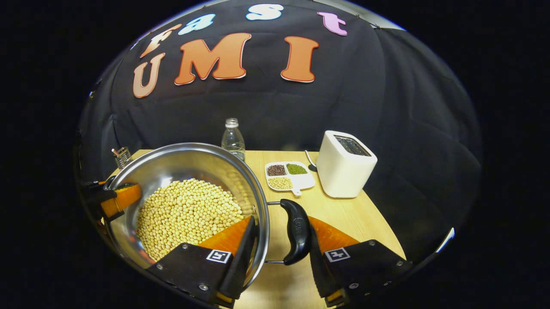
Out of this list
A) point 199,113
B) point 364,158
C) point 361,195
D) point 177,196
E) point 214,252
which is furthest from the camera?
point 199,113

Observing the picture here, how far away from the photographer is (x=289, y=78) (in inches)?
21.04

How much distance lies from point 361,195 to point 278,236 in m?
0.31

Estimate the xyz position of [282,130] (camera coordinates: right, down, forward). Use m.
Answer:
(0.035, -0.155, 0.679)

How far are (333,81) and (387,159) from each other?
0.58m

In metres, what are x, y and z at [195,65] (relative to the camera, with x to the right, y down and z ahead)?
(-0.362, -0.478, 0.404)

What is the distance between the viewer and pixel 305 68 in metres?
0.51

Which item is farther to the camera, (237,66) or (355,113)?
(355,113)

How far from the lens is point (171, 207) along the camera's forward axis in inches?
6.29

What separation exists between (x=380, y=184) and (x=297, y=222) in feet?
2.74

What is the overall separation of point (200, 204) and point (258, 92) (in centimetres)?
57.3

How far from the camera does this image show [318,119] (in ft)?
2.17

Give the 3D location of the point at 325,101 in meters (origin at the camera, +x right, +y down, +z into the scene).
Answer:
(0.253, -0.324, 0.606)

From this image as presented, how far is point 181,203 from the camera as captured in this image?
0.17 metres

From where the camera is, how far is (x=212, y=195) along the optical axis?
0.639 ft

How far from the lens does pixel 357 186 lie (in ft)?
1.12

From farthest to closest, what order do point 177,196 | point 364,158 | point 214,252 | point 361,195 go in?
point 361,195
point 364,158
point 177,196
point 214,252

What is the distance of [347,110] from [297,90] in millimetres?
298

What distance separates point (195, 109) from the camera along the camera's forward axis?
545mm

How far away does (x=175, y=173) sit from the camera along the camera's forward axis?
20.5 cm

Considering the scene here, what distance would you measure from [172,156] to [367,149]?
1.601 feet

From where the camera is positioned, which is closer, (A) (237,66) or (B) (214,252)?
(B) (214,252)

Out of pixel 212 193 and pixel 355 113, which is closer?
pixel 212 193
